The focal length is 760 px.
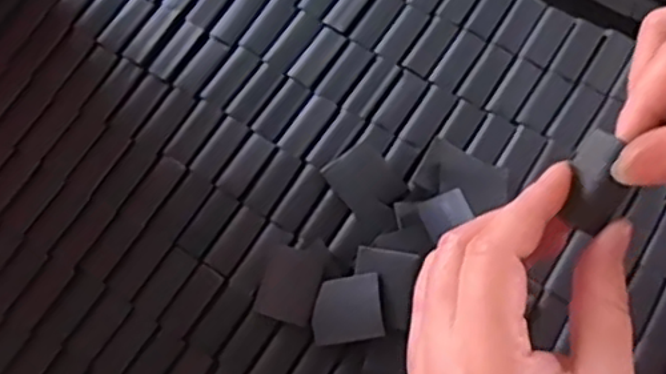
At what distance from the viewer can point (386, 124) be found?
13.86 inches

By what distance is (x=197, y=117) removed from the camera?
360 mm

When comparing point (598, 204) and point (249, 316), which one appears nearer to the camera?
point (598, 204)

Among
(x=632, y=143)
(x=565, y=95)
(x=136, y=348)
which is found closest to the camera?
(x=632, y=143)

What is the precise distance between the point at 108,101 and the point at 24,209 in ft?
0.203

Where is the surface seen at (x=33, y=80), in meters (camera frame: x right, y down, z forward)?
(-0.140, -0.050, 0.366)

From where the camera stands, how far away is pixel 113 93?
1.190 ft

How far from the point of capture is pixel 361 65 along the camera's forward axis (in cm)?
36.2

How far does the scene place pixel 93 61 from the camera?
0.369 m

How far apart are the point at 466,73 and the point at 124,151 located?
0.163m

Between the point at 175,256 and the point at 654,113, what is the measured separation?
8.06 inches

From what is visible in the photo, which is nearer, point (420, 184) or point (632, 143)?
point (632, 143)

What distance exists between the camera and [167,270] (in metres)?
0.337

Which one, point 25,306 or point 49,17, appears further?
point 49,17

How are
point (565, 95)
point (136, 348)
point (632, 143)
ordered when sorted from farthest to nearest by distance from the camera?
point (565, 95), point (136, 348), point (632, 143)

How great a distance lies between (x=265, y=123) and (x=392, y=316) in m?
0.109

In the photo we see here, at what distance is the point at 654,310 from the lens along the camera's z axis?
32.2 cm

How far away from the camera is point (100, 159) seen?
13.91 inches

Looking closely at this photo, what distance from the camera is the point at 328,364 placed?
31.9 cm

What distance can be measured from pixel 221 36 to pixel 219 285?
0.397 ft

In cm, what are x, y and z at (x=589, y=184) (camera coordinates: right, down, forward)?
(8.7, -0.1, 25.7)

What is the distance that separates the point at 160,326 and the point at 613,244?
188 mm

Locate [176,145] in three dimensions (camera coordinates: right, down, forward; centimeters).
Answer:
(-7.2, -1.9, 35.5)
